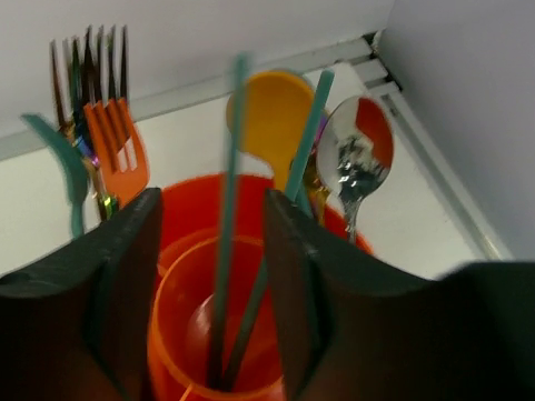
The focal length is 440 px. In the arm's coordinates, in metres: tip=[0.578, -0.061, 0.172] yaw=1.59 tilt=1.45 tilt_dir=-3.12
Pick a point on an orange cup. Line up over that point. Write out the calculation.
Orange cup: at (187, 316)
Spot straight below the gripper: (216, 251)
Error right in the image: about -0.014 m
Error up in the image: about -0.023 m
Image right, in the arm's axes = (cos(yaw), sin(yaw)) = (cos(1.59), sin(1.59)) = (-0.019, 1.000)
Image up, in the arm's axes = (-sin(yaw), cos(yaw)) = (-1.000, -0.019)
Move = error right * image right + error up * image up = -0.014 * (-0.019, 1.000) + (-0.023) * (-1.000, -0.019) = (0.023, -0.014) m
New position = tip + move = (0.578, -0.061) + (0.023, -0.014) = (0.601, -0.075) m
Length of the move = sqrt(0.023^2 + (-0.014)^2) = 0.027 m
Lined up before moving (within 0.02 m)? 0.027 >= 0.02, so no
